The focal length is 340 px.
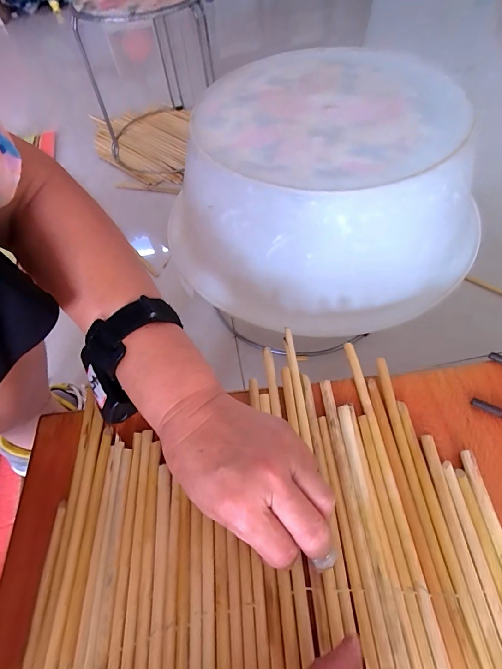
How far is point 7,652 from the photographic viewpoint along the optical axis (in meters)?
0.24

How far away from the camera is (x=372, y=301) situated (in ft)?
1.35

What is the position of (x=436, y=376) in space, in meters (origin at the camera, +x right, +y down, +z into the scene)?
(0.170, 0.038, 0.310)

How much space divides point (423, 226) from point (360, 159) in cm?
9.8

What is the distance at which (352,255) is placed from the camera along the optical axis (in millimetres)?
370

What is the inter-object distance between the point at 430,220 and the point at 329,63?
328 millimetres

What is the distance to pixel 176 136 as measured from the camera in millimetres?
993

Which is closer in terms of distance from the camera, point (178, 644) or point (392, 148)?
point (178, 644)

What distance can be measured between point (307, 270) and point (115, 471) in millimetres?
280

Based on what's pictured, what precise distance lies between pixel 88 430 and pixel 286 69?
0.56 m

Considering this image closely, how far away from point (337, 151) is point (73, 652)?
1.595 ft

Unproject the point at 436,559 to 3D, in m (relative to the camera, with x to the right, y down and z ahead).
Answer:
(0.128, 0.156, 0.234)

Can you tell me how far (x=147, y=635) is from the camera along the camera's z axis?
22.7 cm

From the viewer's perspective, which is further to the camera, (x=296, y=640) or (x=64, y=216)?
(x=64, y=216)

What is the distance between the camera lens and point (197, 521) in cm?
25.3

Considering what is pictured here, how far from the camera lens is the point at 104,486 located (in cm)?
27.4

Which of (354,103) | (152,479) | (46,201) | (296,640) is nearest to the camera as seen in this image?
(296,640)

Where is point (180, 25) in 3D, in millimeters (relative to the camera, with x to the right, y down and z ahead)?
(-161, -705, 770)

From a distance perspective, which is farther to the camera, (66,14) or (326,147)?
(66,14)

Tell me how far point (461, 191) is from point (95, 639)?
520 millimetres

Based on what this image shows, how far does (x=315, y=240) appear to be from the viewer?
360 mm

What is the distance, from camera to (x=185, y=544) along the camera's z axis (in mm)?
249

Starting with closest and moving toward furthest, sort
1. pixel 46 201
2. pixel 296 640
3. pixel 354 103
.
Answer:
pixel 296 640
pixel 46 201
pixel 354 103
